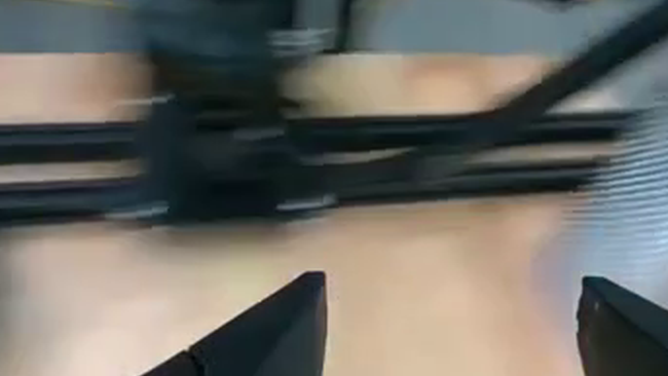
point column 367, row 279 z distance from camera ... 0.411 meters.
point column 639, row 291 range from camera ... 0.330 meters.
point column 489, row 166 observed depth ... 0.469 meters.
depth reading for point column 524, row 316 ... 0.402 meters.
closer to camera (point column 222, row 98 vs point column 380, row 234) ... Point column 222, row 98.
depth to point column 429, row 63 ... 0.578 meters.
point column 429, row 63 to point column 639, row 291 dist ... 0.311 meters.
